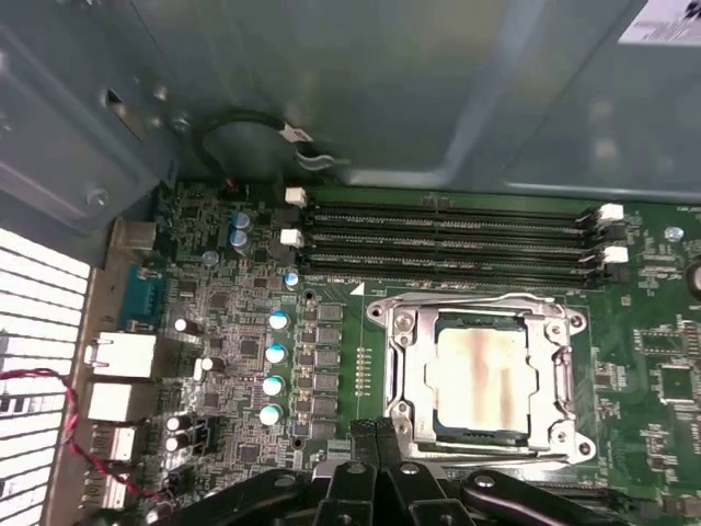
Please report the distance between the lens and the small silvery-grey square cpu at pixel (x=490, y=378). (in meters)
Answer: Looks like 0.189 meters.
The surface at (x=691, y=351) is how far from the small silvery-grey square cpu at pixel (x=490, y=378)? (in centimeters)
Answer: Close to 9.9 centimeters.
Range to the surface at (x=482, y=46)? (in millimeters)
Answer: Approximately 128 millimeters.
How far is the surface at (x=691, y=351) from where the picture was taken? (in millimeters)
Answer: Roughly 200 millimeters from the viewpoint.
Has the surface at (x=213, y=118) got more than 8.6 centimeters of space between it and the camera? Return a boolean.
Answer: True
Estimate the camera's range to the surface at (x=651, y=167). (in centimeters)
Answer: Somewhere near 19.0 centimeters.
